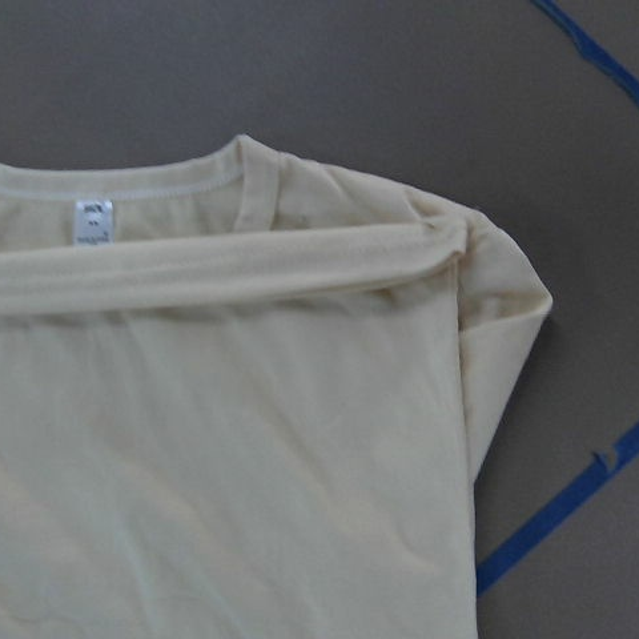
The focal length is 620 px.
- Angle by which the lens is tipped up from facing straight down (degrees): 8
